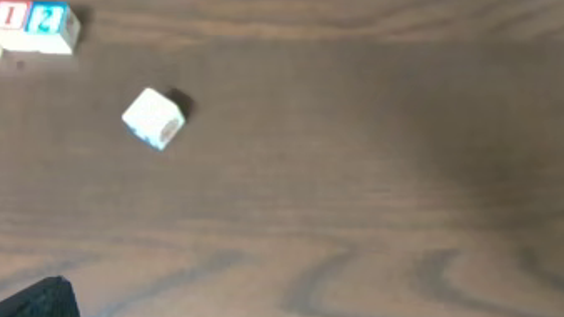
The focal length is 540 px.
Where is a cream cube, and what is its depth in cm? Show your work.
Position in the image: (154, 115)
Endpoints: (135, 102), (173, 134)
Apparent size = sqrt((173 - 135)^2 + (134 - 102)^2) = 50 px
Real size: about 3.7 cm
Distance from the camera = focal length * real size / apparent size = 540 * 3.7 / 50 = 40.0 cm
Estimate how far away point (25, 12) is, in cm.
43.7
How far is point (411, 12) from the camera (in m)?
0.483
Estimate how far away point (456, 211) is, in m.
0.411
